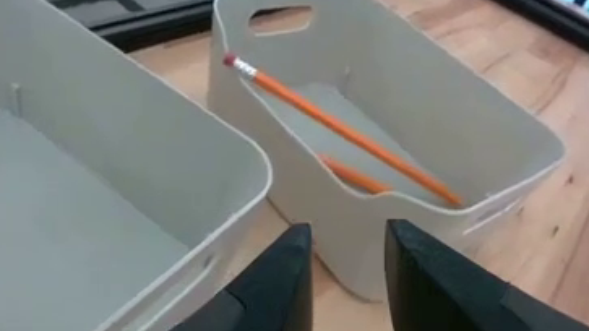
### Find how much deeper pixel (497, 23) is than pixel (153, 297) in this image. Give it in millimetres.
The additional distance from the camera to pixel (497, 23), beyond pixel (153, 297), is 489 mm.

### Compare the depth of pixel (309, 54) and pixel (549, 145). Which is farther?
Between pixel (309, 54) and pixel (549, 145), the greater distance from the camera belongs to pixel (309, 54).

### What distance is pixel (72, 112) from the camera at in millimetres?
The estimated depth of pixel (72, 112) from the camera is 275 mm.

### What depth does the camera see pixel (36, 137) at in millimetres?
The z-distance from the camera to pixel (36, 137) is 295 mm.

